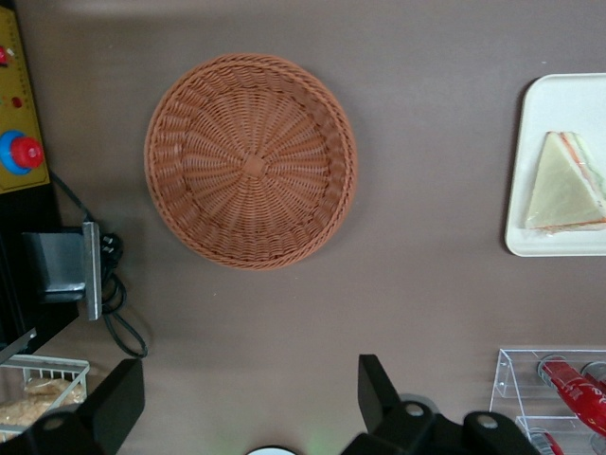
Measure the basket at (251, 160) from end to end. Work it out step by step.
Physical span ~ 29.0 cm
Opposite edges: (250, 54), (250, 268)
Span in pixels = 268 - 54 = 214 px
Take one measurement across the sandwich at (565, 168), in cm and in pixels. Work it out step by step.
Physical span ~ 14.1 cm
Opposite edges: (565, 132), (565, 229)
Span in pixels = 229 - 132 = 97 px
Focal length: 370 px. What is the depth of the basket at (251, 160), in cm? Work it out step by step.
Depth = focal length * physical span / span in pixels = 370 * 29.0 / 214 = 50.1 cm
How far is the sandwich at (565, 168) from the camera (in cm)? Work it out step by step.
Depth = focal length * physical span / span in pixels = 370 * 14.1 / 97 = 53.8 cm
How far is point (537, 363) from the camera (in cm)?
64.0
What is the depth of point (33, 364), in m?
0.654
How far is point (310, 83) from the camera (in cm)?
46.8
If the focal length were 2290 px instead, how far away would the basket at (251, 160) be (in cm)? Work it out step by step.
Depth = focal length * physical span / span in pixels = 2290 * 29.0 / 214 = 310.3 cm
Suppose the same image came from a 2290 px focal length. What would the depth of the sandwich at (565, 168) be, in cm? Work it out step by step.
Depth = focal length * physical span / span in pixels = 2290 * 14.1 / 97 = 332.9 cm
